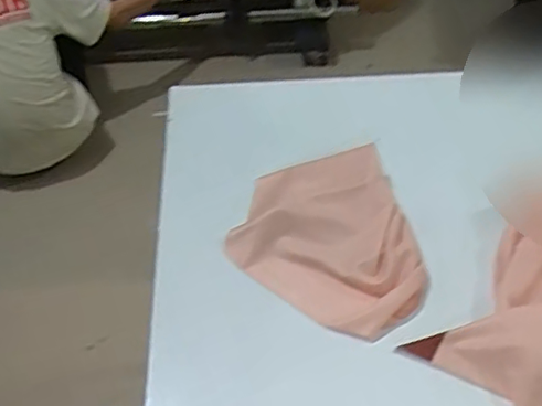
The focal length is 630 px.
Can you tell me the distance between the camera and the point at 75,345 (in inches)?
67.44

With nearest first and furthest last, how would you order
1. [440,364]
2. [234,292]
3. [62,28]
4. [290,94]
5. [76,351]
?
1. [440,364]
2. [234,292]
3. [290,94]
4. [76,351]
5. [62,28]

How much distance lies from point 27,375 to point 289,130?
1.058 m

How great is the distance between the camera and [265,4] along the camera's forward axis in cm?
208.8

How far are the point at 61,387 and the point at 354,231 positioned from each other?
1151 millimetres

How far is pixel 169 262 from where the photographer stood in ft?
2.689

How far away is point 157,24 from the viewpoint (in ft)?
7.146

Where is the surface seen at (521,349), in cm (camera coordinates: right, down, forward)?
(26.6, 15.5, 67.6)

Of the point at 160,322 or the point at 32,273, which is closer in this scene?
the point at 160,322

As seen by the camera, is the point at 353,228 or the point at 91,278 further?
the point at 91,278

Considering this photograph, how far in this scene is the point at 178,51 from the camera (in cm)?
228.6

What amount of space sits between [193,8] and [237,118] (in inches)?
48.31

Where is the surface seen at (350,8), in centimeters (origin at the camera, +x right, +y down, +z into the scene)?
(26.4, -64.7, 209.1)

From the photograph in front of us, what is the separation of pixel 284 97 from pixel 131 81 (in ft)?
5.311

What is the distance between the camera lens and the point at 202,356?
2.426 ft

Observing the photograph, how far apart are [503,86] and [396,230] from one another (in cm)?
35.5

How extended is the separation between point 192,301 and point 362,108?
43.9 cm

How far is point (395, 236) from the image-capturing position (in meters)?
0.777

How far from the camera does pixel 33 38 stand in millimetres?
1869

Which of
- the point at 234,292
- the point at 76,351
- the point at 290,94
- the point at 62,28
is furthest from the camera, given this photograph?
the point at 62,28

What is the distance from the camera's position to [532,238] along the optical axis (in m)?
0.747

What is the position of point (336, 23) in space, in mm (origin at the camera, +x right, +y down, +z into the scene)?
(219, -603, 2117)

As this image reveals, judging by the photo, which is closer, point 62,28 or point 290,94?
point 290,94
